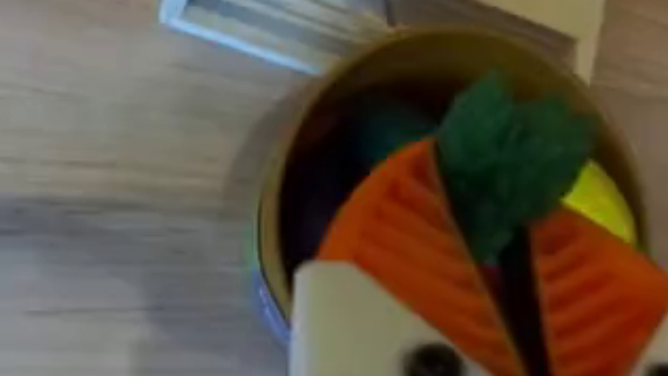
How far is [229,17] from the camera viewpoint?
362mm

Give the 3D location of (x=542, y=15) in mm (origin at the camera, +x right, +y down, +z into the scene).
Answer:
(96, -80, 368)

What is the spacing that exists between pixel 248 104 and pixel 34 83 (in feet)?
0.32

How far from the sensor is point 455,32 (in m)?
0.31

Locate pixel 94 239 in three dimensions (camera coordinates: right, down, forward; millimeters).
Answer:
(-104, 22, 326)

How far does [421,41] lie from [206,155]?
11.2 centimetres

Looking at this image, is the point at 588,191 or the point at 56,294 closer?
the point at 588,191

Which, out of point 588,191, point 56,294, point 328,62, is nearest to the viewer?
point 588,191

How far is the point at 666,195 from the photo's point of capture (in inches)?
16.90

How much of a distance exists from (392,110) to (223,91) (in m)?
0.09

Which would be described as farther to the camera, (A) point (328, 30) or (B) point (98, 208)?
(A) point (328, 30)

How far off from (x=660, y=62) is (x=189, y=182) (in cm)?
28.1

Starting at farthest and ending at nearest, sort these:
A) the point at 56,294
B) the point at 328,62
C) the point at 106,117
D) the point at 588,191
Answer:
the point at 328,62 → the point at 106,117 → the point at 56,294 → the point at 588,191

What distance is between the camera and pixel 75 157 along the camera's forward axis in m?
0.33

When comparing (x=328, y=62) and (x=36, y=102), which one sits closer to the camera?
(x=36, y=102)

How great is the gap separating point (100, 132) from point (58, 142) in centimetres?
1.9

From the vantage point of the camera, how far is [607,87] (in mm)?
436

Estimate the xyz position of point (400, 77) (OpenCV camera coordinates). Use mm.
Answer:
(27, -45, 320)

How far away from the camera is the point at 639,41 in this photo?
453 mm

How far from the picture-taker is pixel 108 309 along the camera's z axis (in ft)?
1.05

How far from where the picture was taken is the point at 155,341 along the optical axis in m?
0.32

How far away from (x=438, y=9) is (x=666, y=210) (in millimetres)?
171

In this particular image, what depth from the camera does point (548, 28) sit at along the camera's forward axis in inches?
14.60
